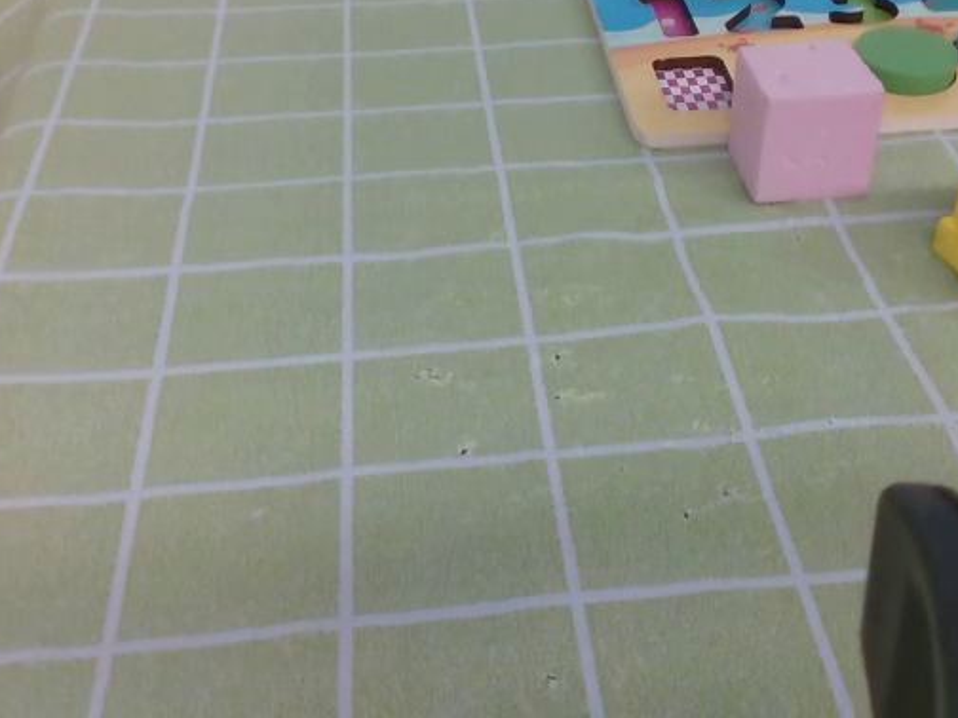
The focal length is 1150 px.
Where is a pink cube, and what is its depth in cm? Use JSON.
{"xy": [806, 99], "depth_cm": 33.3}
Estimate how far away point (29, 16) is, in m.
0.507
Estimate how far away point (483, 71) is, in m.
0.417
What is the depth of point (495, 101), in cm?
40.0
